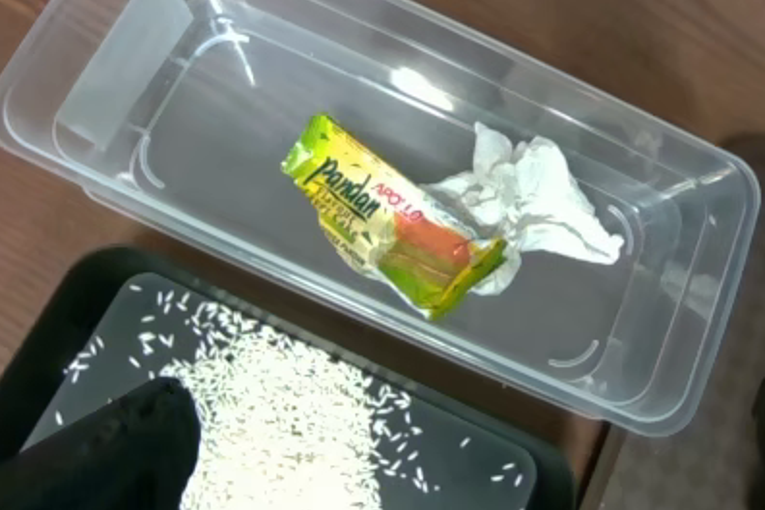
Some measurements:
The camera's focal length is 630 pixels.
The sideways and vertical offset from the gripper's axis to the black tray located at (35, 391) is 8.5 inches to the left and 6.1 inches down.
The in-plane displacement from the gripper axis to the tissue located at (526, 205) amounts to 1.2 inches to the right and 3.4 inches down.
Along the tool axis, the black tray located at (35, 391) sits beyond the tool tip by 6.3 inches.
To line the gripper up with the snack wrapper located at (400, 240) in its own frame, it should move 1.5 inches to the left and 4.0 inches down.
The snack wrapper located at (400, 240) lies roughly 9.6 inches from the fingertips.
